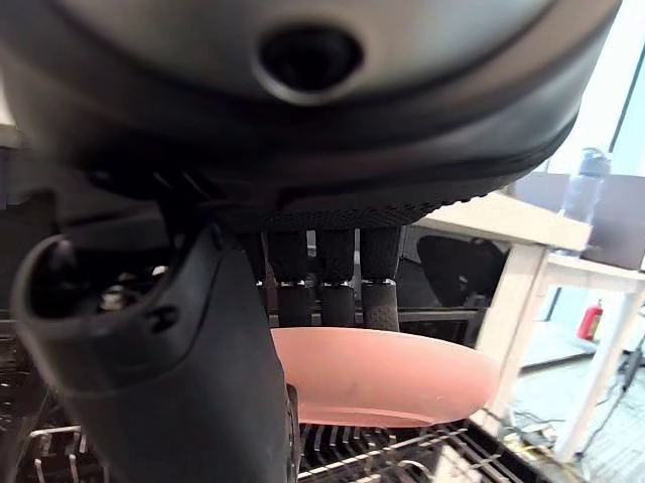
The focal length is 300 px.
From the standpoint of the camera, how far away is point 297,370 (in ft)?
0.331

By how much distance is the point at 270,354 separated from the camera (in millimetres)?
73

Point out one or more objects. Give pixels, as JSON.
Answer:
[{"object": "pink plate", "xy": [389, 373]}]

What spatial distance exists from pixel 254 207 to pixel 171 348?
3.2cm

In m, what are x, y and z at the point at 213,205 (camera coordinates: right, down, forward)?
(-0.022, -0.009, 0.061)

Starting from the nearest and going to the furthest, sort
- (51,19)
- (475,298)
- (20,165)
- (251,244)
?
(51,19)
(251,244)
(20,165)
(475,298)

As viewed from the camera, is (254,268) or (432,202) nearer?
(432,202)

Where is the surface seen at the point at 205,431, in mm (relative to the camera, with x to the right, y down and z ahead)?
(-22, 34, 57)

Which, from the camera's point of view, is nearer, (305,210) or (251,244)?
(305,210)

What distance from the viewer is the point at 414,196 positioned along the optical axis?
0.071m

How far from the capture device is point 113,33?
0.038 m

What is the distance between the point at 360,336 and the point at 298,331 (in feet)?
0.068

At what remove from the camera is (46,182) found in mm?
194

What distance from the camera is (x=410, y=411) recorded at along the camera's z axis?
0.122 meters

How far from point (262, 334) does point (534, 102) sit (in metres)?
0.070

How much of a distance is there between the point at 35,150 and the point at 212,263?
34mm

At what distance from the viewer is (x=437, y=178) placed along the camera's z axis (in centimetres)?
6.4

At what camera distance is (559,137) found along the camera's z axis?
6.2cm
